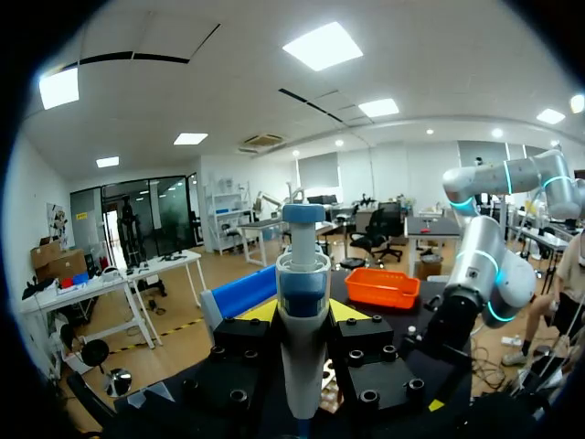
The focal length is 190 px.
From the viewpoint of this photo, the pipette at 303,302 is 9 centimeters away.
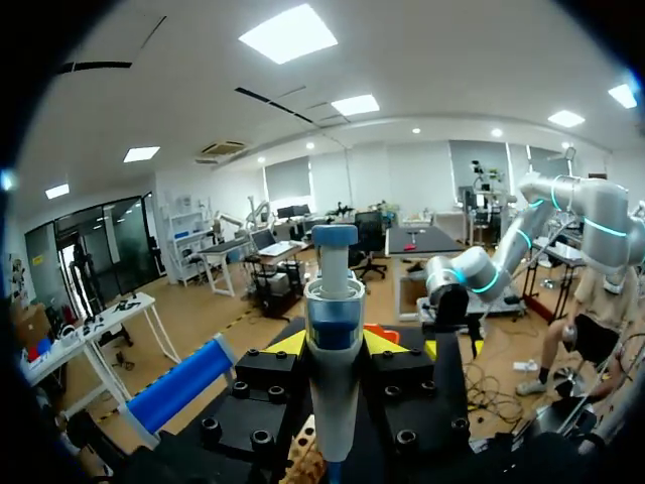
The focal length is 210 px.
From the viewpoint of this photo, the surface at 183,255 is 364 centimeters away.
